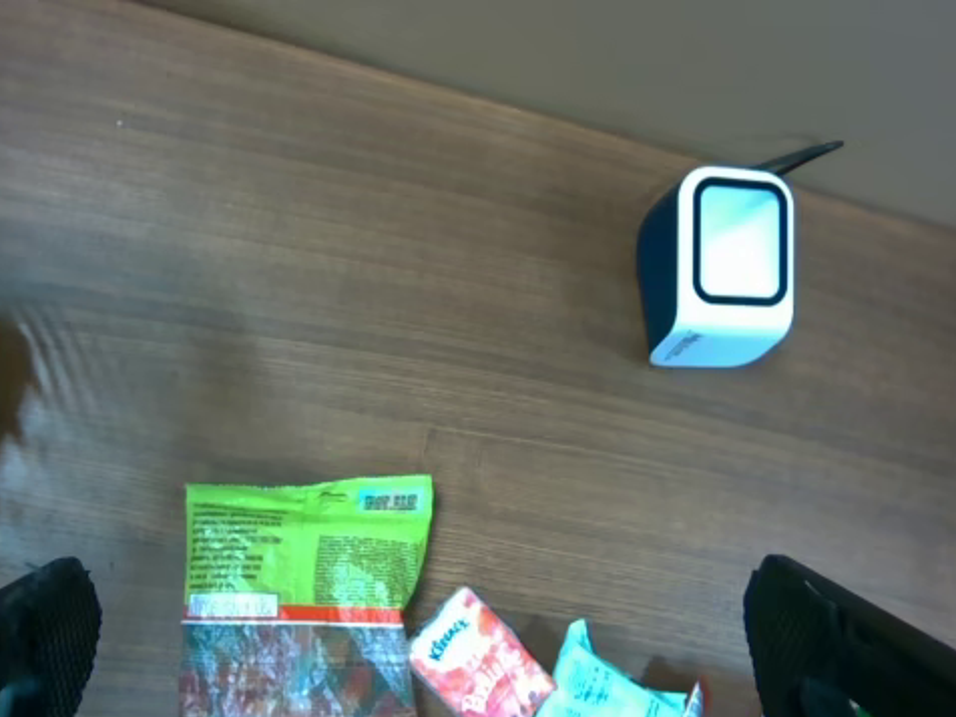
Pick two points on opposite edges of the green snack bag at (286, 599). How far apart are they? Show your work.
Real size ≈ 12.0 cm
Edges: (185, 599), (406, 599)
Apparent size = 406 − 185 = 221 px
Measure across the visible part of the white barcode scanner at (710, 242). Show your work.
Real size ≈ 10.3 cm
Edges: (644, 223), (792, 266)
Apparent size = √((792 − 644)² + (266 − 223)²) = 154 px
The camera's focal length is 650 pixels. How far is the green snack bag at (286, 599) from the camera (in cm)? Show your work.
Depth = focal length × real size ÷ apparent size = 650 × 12.0 ÷ 221 = 35.3 cm
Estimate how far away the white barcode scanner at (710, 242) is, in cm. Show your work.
Depth = focal length × real size ÷ apparent size = 650 × 10.3 ÷ 154 = 43.5 cm
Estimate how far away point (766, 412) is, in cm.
48.3
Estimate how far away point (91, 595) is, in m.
0.097
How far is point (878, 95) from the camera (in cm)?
46.6
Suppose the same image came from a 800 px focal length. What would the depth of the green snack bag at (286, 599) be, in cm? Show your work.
Depth = focal length × real size ÷ apparent size = 800 × 12.0 ÷ 221 = 43.4 cm
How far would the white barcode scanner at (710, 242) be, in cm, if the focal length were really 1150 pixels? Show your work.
Depth = focal length × real size ÷ apparent size = 1150 × 10.3 ÷ 154 = 76.9 cm
